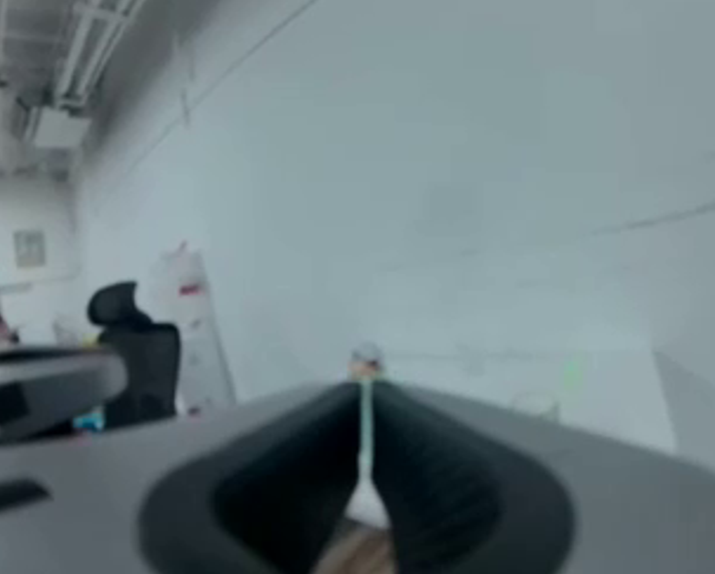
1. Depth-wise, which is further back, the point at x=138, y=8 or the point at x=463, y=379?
The point at x=138, y=8
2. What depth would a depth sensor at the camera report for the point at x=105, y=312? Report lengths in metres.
1.27 metres
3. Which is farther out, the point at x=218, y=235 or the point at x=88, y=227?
The point at x=88, y=227
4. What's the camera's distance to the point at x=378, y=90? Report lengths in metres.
1.00 metres
